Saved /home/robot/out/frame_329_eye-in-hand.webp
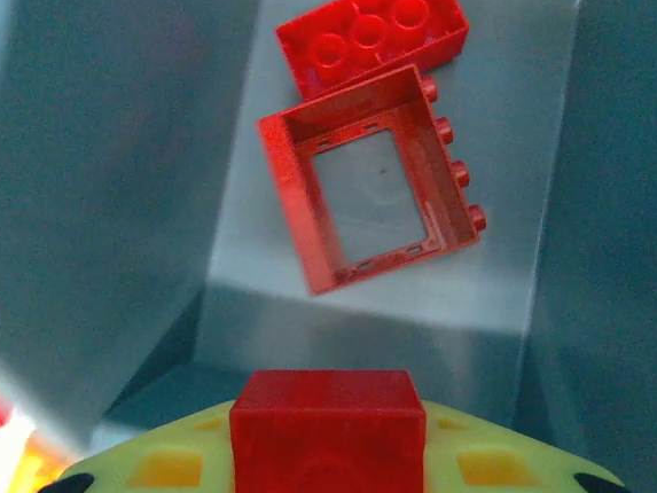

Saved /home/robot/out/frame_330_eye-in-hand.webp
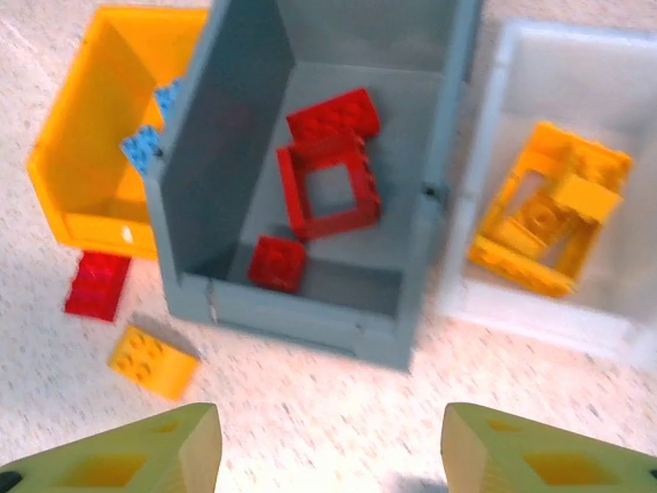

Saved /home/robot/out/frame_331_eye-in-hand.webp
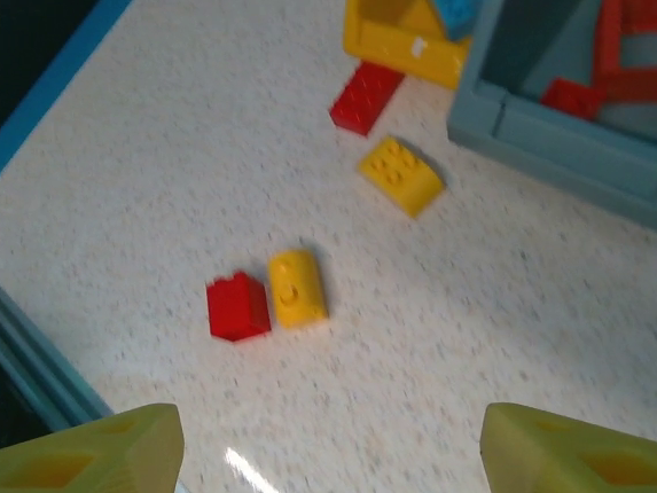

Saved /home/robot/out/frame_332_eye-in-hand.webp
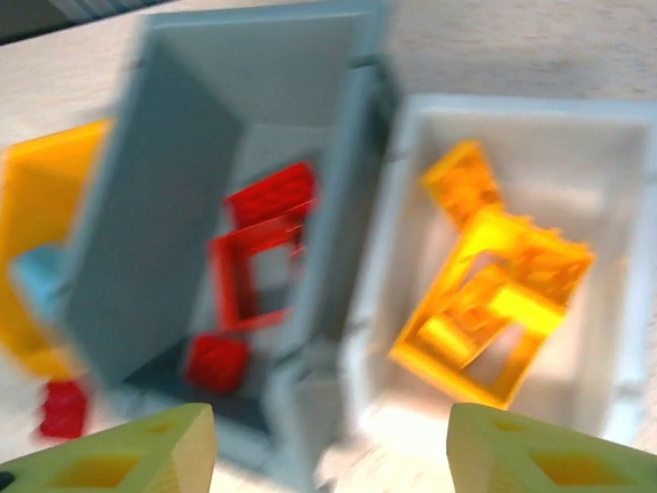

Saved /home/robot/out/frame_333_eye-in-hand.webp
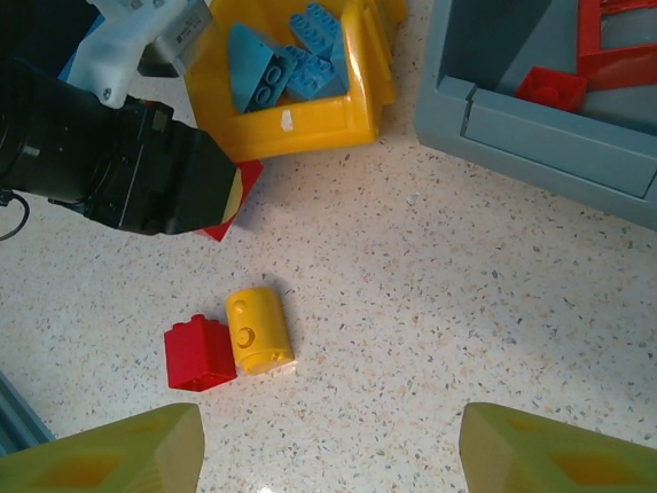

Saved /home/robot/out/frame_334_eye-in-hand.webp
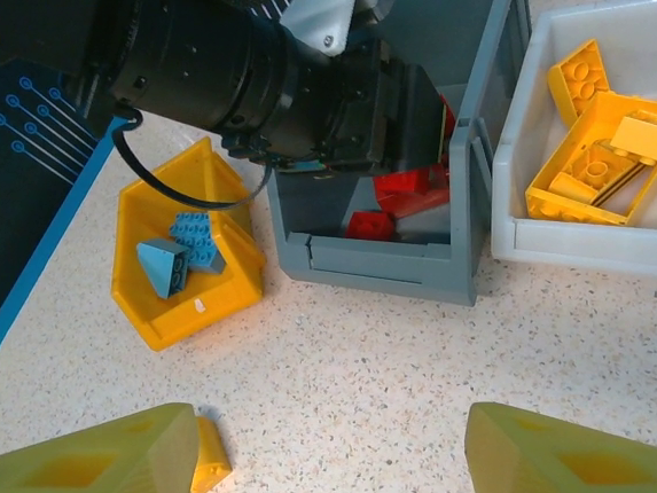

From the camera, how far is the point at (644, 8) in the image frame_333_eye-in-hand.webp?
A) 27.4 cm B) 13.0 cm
A
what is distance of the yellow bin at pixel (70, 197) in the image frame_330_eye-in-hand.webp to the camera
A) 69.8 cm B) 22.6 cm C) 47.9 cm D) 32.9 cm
D
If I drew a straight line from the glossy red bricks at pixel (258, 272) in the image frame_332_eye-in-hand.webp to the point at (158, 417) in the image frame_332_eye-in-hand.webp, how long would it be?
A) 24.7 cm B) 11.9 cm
A
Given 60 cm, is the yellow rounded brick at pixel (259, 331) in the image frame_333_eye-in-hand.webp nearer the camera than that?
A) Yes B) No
A
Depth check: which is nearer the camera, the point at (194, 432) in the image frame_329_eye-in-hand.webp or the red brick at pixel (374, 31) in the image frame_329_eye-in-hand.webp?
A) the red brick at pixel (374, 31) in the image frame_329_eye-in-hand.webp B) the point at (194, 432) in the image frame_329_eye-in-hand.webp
B
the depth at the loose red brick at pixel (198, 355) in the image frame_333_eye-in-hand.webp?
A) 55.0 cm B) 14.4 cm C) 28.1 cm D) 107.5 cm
C
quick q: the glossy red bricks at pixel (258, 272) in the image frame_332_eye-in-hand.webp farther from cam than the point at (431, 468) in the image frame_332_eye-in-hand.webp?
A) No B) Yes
B
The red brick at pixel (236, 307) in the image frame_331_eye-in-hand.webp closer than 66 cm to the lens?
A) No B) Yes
B
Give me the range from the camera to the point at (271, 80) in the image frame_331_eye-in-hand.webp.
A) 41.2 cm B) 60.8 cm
A
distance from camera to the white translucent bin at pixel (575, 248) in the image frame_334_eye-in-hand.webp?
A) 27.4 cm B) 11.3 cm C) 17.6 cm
A
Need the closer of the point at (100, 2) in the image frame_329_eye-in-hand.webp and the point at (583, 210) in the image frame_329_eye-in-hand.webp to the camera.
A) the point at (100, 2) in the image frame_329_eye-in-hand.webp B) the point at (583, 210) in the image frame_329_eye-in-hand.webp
A
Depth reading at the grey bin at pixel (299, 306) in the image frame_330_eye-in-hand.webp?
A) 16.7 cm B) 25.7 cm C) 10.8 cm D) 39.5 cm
B
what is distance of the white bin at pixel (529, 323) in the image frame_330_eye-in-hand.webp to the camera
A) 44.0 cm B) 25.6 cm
B
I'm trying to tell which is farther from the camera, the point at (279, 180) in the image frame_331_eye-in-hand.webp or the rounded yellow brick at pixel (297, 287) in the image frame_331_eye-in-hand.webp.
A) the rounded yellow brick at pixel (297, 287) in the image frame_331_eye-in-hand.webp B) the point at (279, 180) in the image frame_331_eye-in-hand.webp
B
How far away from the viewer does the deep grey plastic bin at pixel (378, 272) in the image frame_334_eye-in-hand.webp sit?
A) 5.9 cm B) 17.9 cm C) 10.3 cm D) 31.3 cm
D
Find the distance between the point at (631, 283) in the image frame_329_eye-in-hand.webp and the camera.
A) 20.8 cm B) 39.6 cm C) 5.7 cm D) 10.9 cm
D
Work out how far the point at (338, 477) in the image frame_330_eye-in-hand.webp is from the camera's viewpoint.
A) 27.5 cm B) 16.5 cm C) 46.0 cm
A
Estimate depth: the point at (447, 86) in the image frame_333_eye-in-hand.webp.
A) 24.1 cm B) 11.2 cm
A
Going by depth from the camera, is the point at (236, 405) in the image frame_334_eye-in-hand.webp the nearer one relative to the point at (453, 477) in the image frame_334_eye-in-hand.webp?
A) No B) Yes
A
